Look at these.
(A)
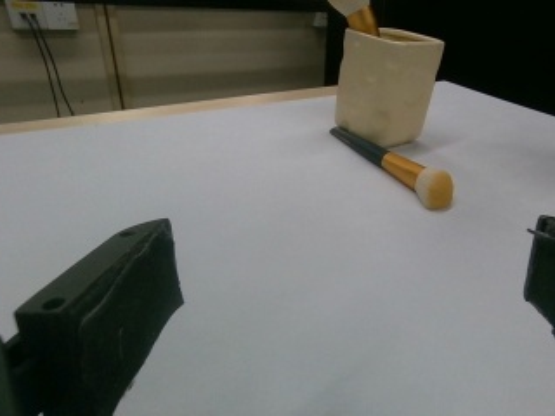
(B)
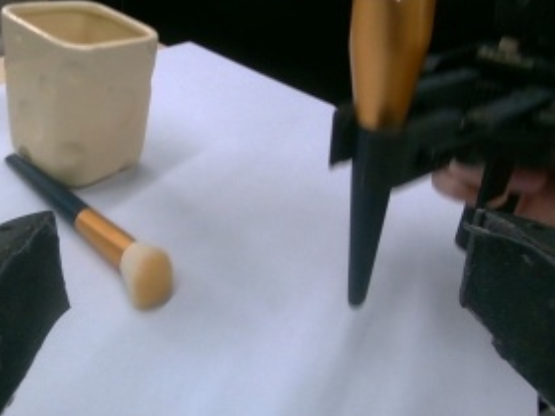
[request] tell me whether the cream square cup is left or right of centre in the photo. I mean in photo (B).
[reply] Left
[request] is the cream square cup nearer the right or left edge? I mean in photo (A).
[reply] Right
